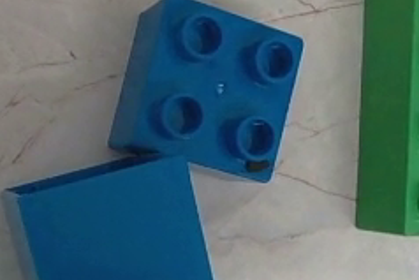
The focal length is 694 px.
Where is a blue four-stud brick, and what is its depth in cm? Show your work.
Position in the image: (208, 88)
Endpoints: (126, 68), (287, 109)
Size in the image = sqrt((287 - 126)^2 + (109 - 68)^2) = 166 px
Real size ≈ 3.5 cm
Depth = focal length * real size / size in the image = 694 * 3.5 / 166 = 14.6 cm
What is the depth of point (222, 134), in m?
0.142
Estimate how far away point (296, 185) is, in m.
0.168
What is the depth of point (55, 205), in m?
0.122
